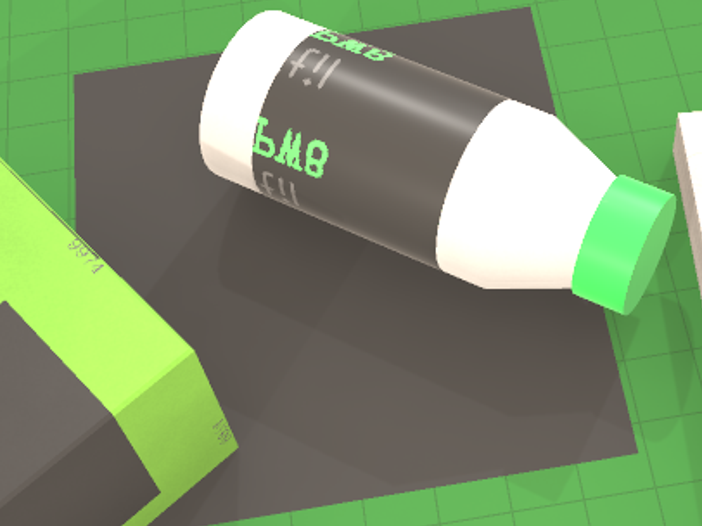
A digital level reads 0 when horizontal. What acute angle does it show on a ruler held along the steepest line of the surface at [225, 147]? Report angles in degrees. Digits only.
72
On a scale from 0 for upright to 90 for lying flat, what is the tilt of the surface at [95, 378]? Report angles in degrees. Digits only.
90
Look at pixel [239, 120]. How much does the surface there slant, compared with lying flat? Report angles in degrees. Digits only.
49
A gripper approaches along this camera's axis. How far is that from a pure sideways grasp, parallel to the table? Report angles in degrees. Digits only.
57
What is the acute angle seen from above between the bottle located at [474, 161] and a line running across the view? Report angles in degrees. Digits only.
30
